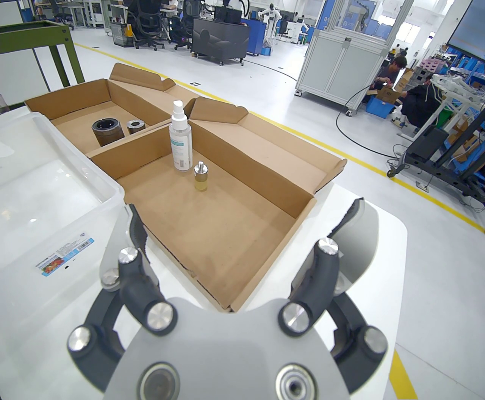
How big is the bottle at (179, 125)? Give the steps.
True span: about 14.0 cm
Edges: (178, 100), (182, 171)
Apparent span = sqrt((182 - 178)^2 + (171 - 100)^2) = 71 px
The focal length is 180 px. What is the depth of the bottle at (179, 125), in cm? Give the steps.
Depth = focal length * true span / apparent span = 180 * 14.0 / 71 = 35.5 cm
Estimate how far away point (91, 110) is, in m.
0.505
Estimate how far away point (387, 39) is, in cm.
179.4
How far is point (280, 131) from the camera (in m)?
0.545
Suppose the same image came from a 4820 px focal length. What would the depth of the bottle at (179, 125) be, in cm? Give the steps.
Depth = focal length * true span / apparent span = 4820 * 14.0 / 71 = 950.4 cm
